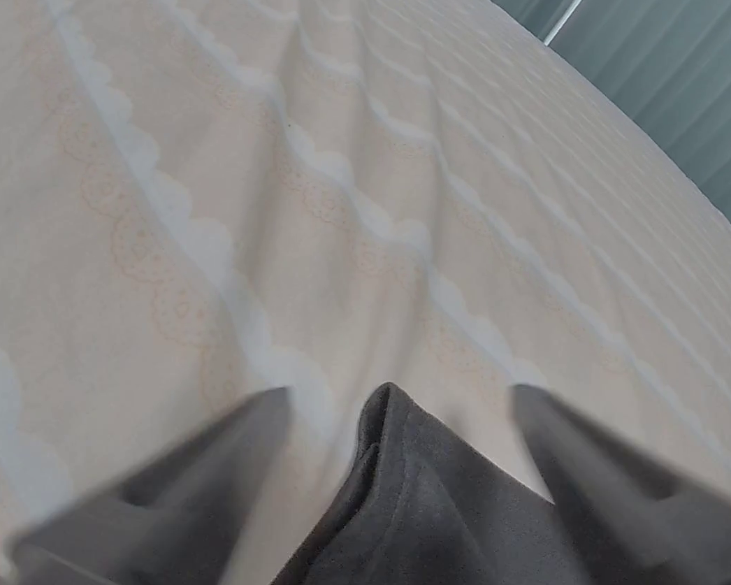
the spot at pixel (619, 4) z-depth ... 83 centimeters
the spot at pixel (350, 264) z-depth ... 14 centimeters
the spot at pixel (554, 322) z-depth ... 18 centimeters
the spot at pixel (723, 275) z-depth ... 42 centimeters
